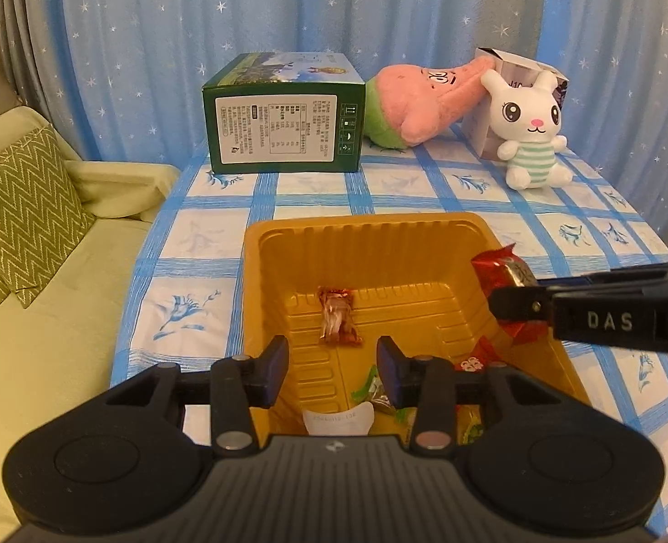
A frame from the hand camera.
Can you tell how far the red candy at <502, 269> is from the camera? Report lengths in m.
0.186 m

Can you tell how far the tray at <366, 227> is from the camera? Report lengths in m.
0.280 m

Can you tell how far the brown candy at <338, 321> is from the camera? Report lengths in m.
0.276 m

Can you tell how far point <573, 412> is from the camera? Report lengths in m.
0.059 m

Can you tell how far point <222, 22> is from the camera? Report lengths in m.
0.601 m

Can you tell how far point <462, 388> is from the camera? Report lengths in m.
0.089 m

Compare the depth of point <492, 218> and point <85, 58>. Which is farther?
Point <85, 58>

